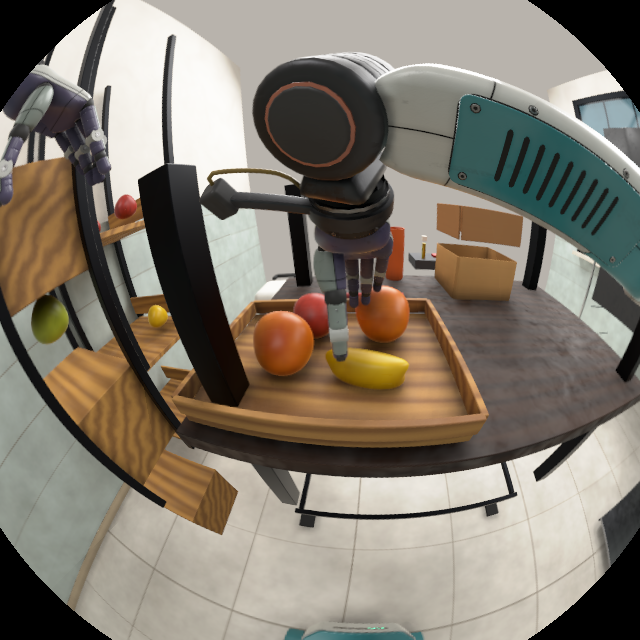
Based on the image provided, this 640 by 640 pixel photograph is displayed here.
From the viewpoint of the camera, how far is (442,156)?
0.069 metres

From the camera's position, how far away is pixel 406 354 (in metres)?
0.327

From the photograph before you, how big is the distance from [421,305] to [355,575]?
3.175ft

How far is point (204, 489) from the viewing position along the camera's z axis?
0.423 meters

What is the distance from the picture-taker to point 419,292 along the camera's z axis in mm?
586

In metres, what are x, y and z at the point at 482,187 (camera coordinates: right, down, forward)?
(0.070, -0.057, 0.070)

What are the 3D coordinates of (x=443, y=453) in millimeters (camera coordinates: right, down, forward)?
(139, 151, 203)

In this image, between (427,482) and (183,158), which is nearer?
(427,482)

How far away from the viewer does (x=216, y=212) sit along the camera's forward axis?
13.5 centimetres

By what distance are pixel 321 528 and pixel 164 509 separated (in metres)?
0.761

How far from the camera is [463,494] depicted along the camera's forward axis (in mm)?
664

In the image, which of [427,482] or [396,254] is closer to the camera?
[396,254]

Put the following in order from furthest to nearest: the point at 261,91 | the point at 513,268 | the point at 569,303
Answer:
the point at 569,303, the point at 513,268, the point at 261,91

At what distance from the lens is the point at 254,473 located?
89.9 cm

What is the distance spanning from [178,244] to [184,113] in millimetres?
1915

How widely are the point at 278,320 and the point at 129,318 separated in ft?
3.743

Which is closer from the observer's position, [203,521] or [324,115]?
[324,115]

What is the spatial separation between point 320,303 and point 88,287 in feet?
3.601

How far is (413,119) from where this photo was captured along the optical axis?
0.060 m

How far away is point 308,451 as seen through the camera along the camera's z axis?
232mm

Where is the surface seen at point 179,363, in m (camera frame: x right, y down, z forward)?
(-0.931, 0.288, 1.310)

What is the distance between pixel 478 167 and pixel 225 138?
8.104ft

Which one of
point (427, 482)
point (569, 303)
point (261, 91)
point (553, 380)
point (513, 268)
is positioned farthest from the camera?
point (569, 303)
